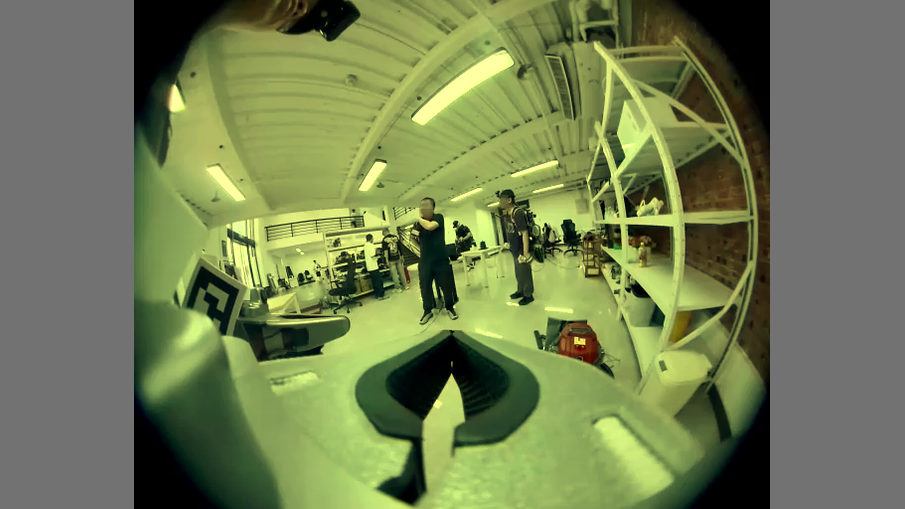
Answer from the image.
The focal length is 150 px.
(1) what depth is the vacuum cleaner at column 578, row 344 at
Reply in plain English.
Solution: The vacuum cleaner at column 578, row 344 lies at roughly 57 cm from the camera.
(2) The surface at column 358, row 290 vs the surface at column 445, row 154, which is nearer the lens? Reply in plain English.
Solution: Out of the surface at column 358, row 290 and the surface at column 445, row 154, closest to the camera is the surface at column 445, row 154.
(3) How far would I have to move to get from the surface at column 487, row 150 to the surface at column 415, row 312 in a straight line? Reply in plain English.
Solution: Going straight from the surface at column 487, row 150 to the surface at column 415, row 312 covers 327 cm.
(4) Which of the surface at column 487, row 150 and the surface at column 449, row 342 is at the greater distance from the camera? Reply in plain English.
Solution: Of the pair the surface at column 487, row 150 and the surface at column 449, row 342, the one farther out is the surface at column 487, row 150.
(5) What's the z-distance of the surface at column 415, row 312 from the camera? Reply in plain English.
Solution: In camera coordinates, the surface at column 415, row 312 has a depth of 232 cm.
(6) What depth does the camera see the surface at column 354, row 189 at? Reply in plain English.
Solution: The estimated depth of the surface at column 354, row 189 from the camera is 314 cm.
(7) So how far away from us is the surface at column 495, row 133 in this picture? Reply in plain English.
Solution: The distance from the camera to the surface at column 495, row 133 is 226 cm.
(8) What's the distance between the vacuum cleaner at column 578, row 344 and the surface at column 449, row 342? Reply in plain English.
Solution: distance from the vacuum cleaner at column 578, row 344 to the surface at column 449, row 342 is roughly 89 cm
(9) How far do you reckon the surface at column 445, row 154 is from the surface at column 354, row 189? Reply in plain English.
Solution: The distance of the surface at column 445, row 154 from the surface at column 354, row 189 is about 237 cm.
